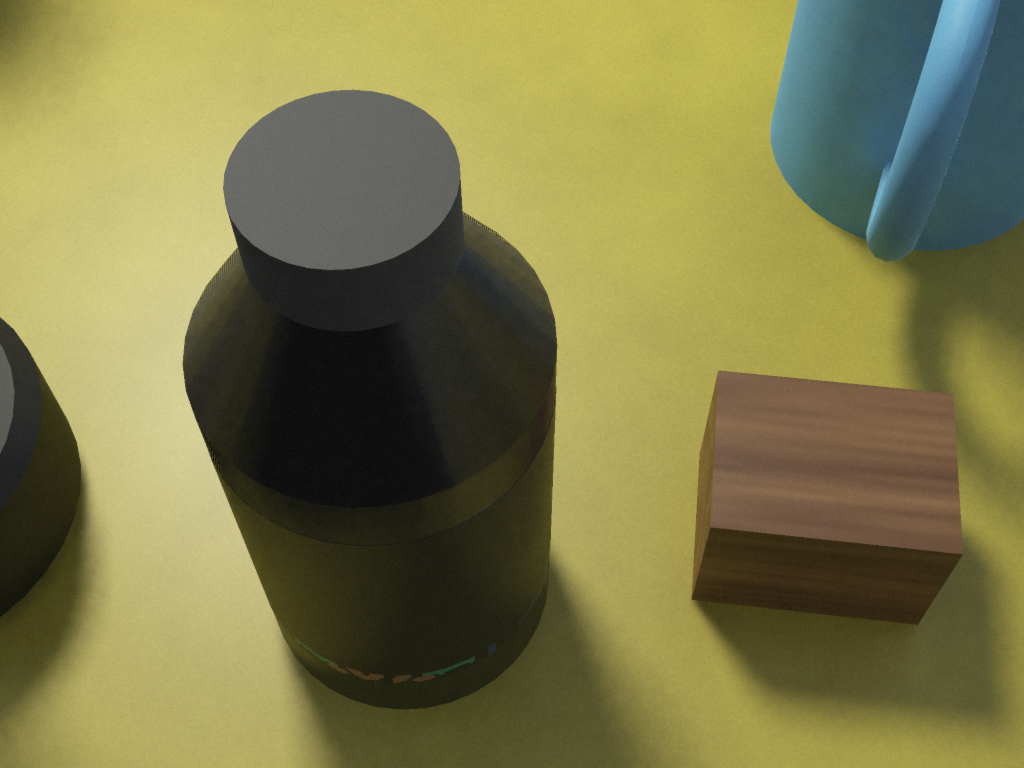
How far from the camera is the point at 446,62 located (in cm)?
35.0

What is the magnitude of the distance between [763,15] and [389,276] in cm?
22.7

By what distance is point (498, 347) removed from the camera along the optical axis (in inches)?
7.35

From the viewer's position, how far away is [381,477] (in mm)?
184

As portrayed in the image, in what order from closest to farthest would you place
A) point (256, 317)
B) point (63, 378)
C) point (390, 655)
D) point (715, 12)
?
point (256, 317) < point (390, 655) < point (63, 378) < point (715, 12)

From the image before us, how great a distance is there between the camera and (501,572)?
8.73 inches

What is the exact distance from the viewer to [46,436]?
0.848 ft

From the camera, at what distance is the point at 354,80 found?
347 mm

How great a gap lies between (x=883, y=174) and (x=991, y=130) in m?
0.025

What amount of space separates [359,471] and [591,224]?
0.152 m

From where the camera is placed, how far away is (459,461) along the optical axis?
186mm

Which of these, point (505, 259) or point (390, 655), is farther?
point (390, 655)

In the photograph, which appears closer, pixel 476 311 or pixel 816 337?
pixel 476 311

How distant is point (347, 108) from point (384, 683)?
0.115 metres

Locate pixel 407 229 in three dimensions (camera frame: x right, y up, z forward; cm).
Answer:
(-1.3, 1.9, 16.5)

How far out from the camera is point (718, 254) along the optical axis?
0.315 metres

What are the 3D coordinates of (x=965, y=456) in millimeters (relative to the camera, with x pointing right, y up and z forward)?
(97, -15, 286)

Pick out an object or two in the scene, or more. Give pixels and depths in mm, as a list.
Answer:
- bottle (378, 402): 179 mm
